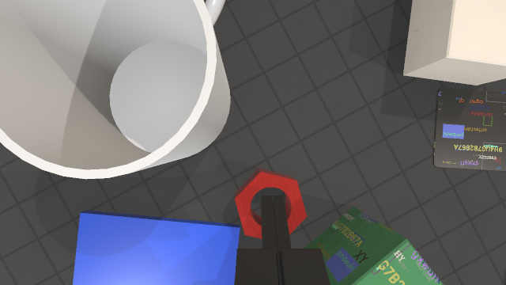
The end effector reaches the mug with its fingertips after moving 102 mm left, 54 mm up and 51 mm forward.
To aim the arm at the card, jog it 138 mm right and 23 mm up.
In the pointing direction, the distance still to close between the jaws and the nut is 12 mm.
